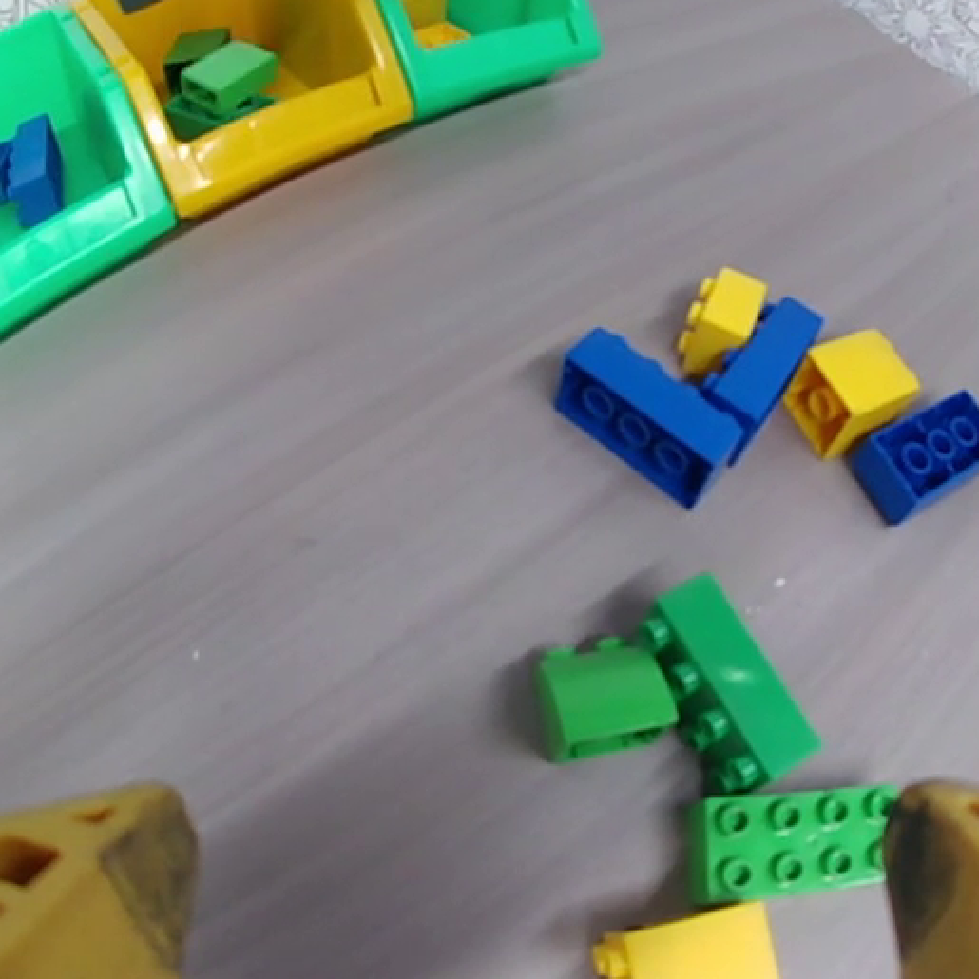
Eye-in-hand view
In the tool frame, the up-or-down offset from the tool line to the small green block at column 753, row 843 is 10.2 centimetres down.
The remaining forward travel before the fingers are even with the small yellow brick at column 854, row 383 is 19.9 centimetres.
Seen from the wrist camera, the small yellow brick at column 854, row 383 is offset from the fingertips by 12.2 centimetres to the right.
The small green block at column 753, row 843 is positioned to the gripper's right.
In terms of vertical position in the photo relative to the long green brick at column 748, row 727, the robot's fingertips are further down.
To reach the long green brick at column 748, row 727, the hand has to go right.
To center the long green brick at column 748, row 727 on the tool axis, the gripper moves 6.1 centimetres to the right and 7.5 centimetres down.
